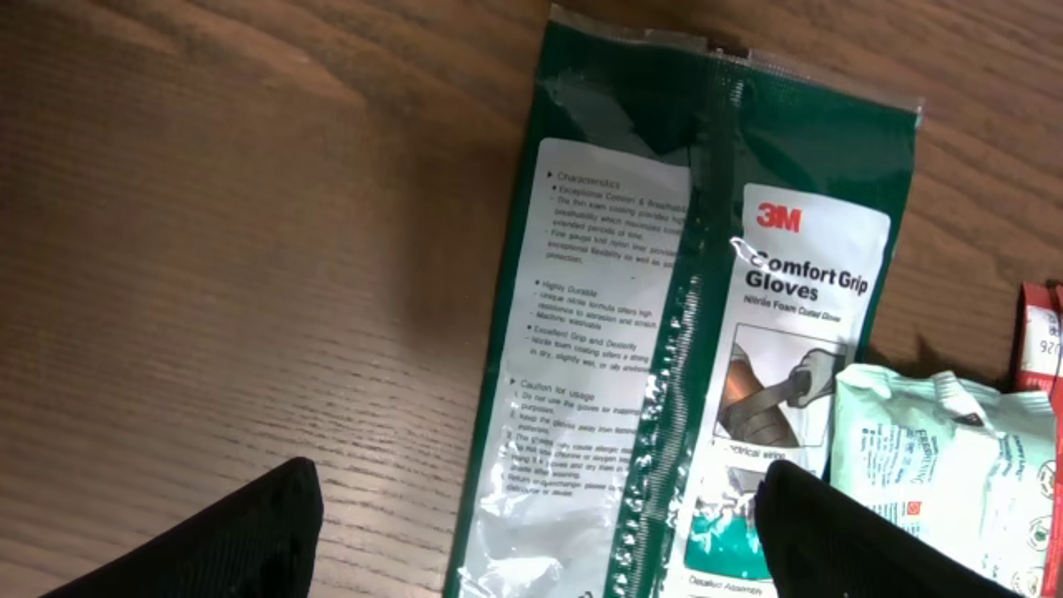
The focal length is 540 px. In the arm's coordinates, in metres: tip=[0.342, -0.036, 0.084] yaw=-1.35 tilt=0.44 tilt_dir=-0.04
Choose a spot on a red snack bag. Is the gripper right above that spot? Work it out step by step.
Red snack bag: pixel (1038, 374)
Going straight down, the gripper lands at: (500, 393)
Gap right in the image ≈ 0.203 m
Gap up in the image ≈ 0.005 m
Image right, in the arm's axes = (cos(yaw), sin(yaw)) = (cos(-1.35), sin(-1.35)) = (0.219, -0.976)
Image up, in the arm's axes = (-sin(yaw), cos(yaw)) = (0.976, 0.219)
Move = gap right × image right + gap up × image up = 0.203 × (0.219, -0.976) + 0.005 × (0.976, 0.219) = (0.049, -0.197) m
Target = tip + move = (0.342, -0.036) + (0.049, -0.197) = (0.391, -0.233) m
Length of the move = √(0.049² + (-0.197)²) = 0.203 m
Lined up (within 0.02 m)? 0.203 ≥ 0.02, so no
